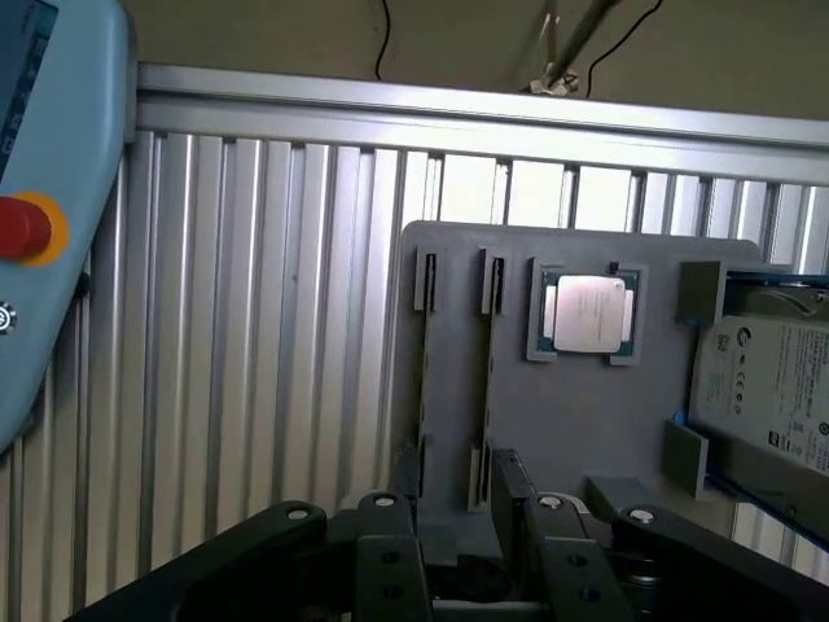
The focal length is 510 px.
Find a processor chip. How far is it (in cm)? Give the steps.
Pixel: (591, 324)
Endpoints: (554, 312), (630, 315)
Span in pixels = √((630 - 554)² + (315 - 312)²) = 76 px
Real span ≈ 4.3 cm
Depth = focal length · real span / span in pixels = 510 · 4.3 / 76 = 28.9 cm
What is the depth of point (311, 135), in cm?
29.3
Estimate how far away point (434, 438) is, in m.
0.299
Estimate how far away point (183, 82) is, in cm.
28.8
